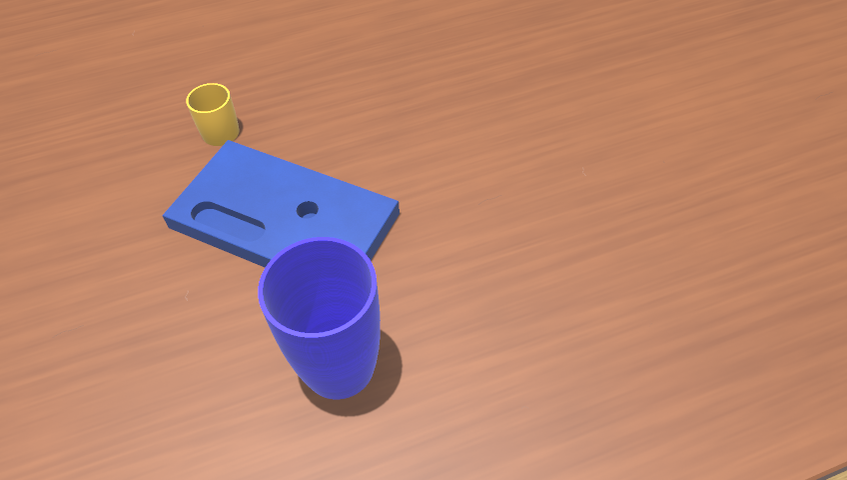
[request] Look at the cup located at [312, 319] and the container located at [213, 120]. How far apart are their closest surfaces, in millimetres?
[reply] 188
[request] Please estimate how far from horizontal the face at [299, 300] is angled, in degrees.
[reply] 86
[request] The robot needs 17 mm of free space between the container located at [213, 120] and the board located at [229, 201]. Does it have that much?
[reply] no
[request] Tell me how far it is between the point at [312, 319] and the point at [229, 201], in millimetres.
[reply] 125
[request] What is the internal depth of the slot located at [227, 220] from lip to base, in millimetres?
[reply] 9
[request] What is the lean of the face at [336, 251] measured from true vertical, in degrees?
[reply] 0
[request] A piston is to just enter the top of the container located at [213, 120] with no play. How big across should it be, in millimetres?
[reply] 30
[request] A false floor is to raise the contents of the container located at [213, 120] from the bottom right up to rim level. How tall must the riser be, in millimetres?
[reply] 33
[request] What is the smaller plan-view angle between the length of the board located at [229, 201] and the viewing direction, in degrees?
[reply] 63
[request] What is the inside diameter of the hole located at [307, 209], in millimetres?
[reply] 16
